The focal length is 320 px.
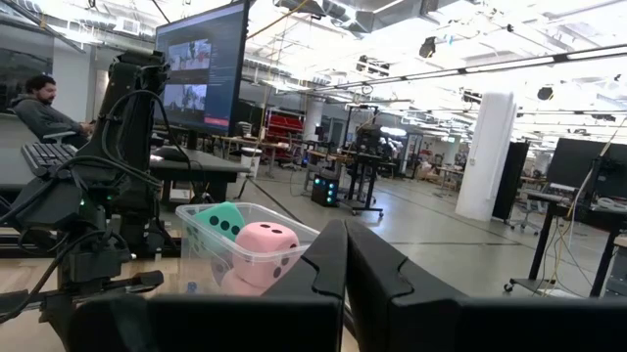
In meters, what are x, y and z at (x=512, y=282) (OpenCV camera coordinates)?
(1.944, 1.025, 3.074)

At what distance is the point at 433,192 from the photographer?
6.92 m

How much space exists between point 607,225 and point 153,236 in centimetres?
313.8

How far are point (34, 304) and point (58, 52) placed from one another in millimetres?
6357

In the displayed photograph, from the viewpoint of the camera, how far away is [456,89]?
6240mm

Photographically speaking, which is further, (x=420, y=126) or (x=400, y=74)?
(x=420, y=126)

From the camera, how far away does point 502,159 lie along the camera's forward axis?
5.54 m

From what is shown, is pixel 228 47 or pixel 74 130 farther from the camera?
pixel 74 130

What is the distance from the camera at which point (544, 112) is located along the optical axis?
543.1 cm

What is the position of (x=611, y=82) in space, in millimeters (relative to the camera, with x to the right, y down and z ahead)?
(4664, -1483, 4932)

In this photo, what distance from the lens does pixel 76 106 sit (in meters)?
5.19

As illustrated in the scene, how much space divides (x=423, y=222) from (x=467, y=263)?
4.880ft

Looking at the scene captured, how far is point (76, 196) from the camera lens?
1.226 ft

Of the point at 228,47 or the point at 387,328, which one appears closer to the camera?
the point at 387,328

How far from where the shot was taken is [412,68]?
596.2 cm

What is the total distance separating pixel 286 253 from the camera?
46.6 cm

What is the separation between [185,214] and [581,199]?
10.157 feet

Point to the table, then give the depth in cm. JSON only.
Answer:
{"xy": [208, 162], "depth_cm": 119.9}
